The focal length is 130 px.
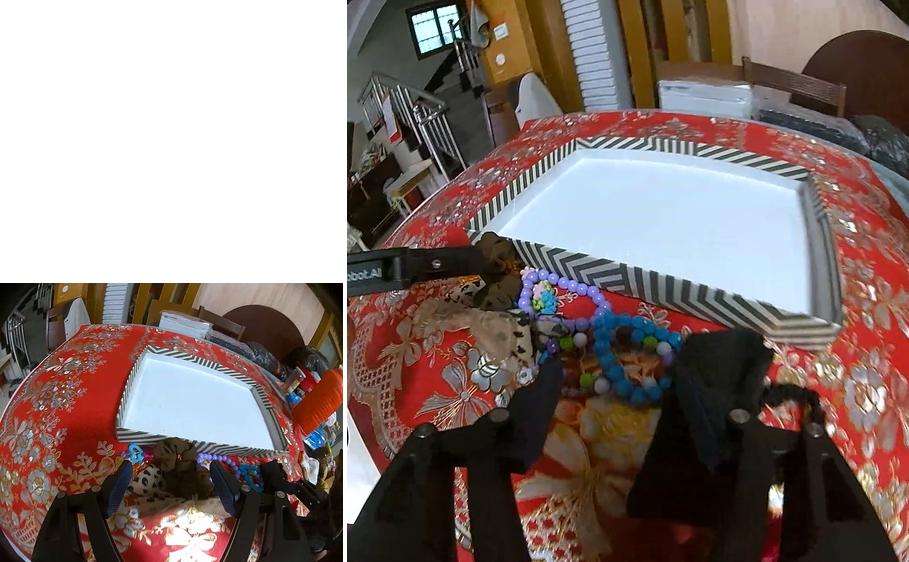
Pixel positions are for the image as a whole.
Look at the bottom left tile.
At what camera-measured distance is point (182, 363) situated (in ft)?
0.96

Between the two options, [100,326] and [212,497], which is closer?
[212,497]

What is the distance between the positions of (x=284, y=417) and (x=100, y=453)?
0.55 m

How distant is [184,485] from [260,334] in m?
1.36

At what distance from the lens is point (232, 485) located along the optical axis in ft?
0.26

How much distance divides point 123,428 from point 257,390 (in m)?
0.37

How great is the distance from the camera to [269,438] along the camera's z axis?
0.818 ft

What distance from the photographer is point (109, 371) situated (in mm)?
234

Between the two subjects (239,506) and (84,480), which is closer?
(239,506)

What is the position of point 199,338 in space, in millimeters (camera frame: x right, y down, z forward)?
(124, -401, 492)

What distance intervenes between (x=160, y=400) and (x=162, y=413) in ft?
0.09

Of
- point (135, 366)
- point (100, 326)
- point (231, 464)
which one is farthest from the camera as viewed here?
point (100, 326)

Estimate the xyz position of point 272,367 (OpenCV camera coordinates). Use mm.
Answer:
(746, -437, 688)

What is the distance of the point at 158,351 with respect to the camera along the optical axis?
0.27 m

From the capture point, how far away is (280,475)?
0.16 meters

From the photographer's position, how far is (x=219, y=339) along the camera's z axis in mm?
556

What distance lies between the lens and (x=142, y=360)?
0.24 m

